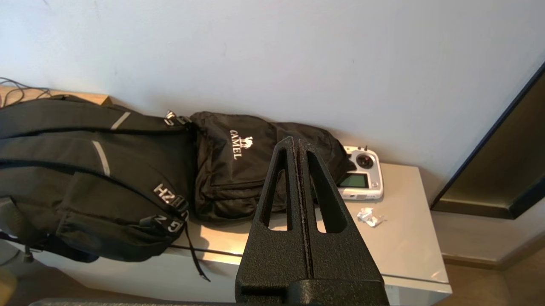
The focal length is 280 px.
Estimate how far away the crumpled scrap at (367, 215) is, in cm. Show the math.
Physical span ≈ 5.4 cm
Opposite edges: (361, 209), (377, 225)
Span in pixels = √((377 − 361)² + (225 − 209)²) = 23 px
Distance = focal length × physical span / span in pixels = 280 × 5.4 / 23 = 65.7 cm
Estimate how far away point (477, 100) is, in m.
0.631
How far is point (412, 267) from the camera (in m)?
0.604
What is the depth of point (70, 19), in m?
0.614
